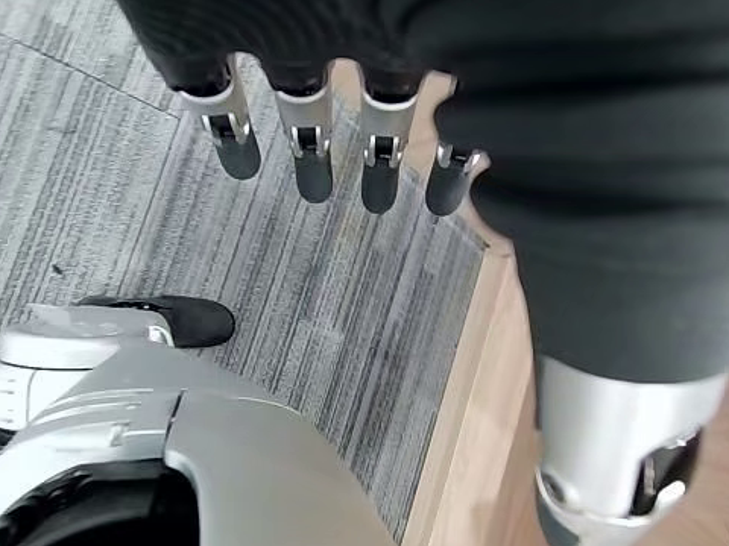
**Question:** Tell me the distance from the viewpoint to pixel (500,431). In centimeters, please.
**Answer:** 75.2 cm.

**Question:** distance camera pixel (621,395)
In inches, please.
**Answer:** 2.8 in.

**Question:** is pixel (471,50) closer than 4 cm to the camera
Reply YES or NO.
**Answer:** NO.

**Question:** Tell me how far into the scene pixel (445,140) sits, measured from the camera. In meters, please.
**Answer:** 0.075 m.

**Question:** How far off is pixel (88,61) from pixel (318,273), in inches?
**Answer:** 14.8 in.

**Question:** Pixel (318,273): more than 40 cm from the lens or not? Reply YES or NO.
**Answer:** YES.

